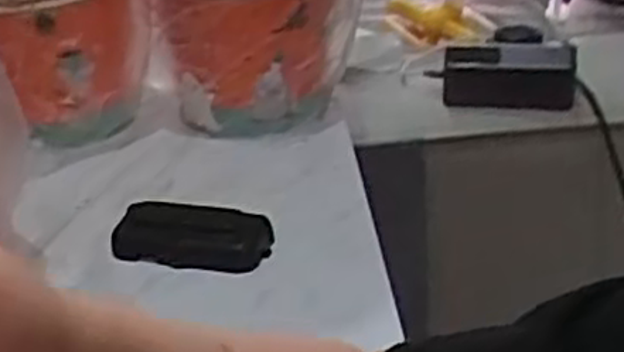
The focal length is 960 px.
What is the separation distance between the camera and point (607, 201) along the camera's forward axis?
1.025m

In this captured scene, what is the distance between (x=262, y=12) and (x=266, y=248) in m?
0.188

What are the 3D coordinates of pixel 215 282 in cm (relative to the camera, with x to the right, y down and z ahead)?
(-6.2, 6.9, 61.7)

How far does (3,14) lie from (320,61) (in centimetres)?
24.8

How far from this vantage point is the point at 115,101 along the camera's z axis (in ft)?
2.556

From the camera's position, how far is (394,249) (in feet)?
3.189

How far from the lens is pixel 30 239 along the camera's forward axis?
668 millimetres

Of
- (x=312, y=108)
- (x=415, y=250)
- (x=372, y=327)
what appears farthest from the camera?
(x=415, y=250)

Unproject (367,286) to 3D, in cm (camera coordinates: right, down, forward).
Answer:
(3.5, 6.9, 60.6)

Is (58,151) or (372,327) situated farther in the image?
(58,151)

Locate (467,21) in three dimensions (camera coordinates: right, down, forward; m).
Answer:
(0.189, -0.188, 1.184)

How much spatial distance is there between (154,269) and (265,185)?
13.8cm

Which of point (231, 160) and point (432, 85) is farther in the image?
point (432, 85)

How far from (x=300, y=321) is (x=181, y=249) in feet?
0.327

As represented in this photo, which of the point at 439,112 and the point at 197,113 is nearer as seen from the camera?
the point at 197,113

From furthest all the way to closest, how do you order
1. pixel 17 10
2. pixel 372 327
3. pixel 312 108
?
1. pixel 312 108
2. pixel 17 10
3. pixel 372 327

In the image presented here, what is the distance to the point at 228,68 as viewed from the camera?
75.4 centimetres

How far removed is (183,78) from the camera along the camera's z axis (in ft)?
2.572

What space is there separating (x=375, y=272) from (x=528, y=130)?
40.9cm

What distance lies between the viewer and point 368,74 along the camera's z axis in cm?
105.1

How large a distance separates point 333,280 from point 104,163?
0.254 meters

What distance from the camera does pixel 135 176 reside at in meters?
0.744

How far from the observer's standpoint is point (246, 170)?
0.761m
